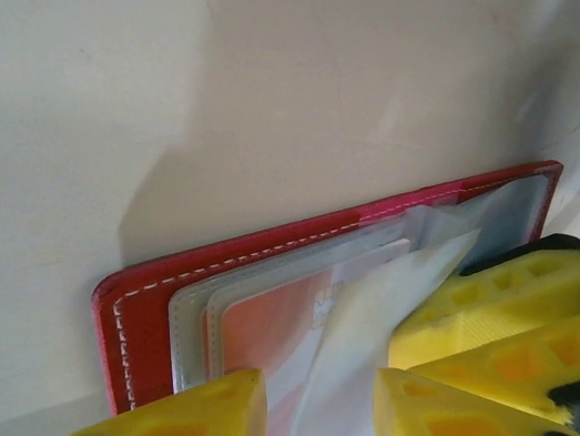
Question: Using depth, how far is the orange credit card at [273, 334] from the point at [337, 151], in centimetres?
Answer: About 4.2 centimeters

Question: Using depth, how far is the point at [176, 69] from the point at [126, 130], in centimetres?
Answer: About 1.2 centimeters

Question: Using depth, how far is the point at [429, 247] from the point at [80, 324], in centimetres?
Answer: About 8.8 centimeters

Question: Using depth, how far is the point at [325, 140] from the point at [112, 275], in centimetres?
Answer: About 4.8 centimeters

Question: How do the point at [176, 69] and the orange credit card at [273, 334] compare, which is closer to the camera?
Answer: The point at [176, 69]

